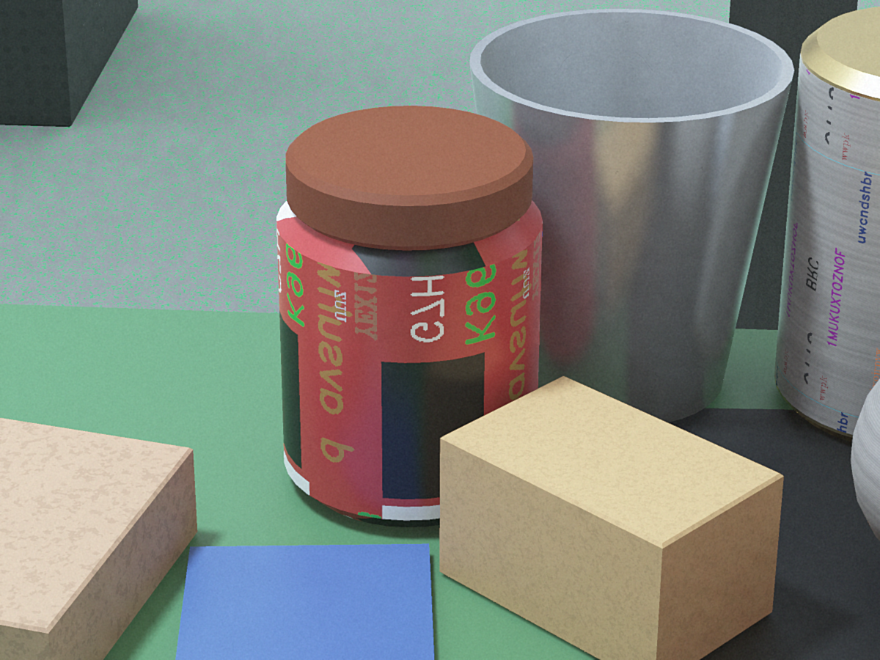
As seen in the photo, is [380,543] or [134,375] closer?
[380,543]

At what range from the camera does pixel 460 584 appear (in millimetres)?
581

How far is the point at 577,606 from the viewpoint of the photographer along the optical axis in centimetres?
54.9

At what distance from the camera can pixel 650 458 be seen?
0.556 meters

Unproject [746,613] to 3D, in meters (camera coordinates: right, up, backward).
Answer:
(0.075, -0.070, -0.559)

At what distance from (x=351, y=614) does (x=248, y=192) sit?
217.6cm

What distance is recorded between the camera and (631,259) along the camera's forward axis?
2.034 ft

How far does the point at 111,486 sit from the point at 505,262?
114 millimetres

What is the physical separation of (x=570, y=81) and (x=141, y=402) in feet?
0.523

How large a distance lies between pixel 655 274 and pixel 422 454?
0.087 m

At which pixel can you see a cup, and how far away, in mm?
(640, 188), 607 mm

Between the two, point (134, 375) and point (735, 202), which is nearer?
point (735, 202)

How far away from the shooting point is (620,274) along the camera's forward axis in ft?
2.044

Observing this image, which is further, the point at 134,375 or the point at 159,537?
the point at 134,375

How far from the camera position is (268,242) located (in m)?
2.590

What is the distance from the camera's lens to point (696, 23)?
66.8 centimetres

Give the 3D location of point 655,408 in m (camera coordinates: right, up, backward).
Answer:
(0.062, -0.022, -0.650)

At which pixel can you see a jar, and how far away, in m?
(402, 300), 0.567 m

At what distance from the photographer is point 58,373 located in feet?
2.235
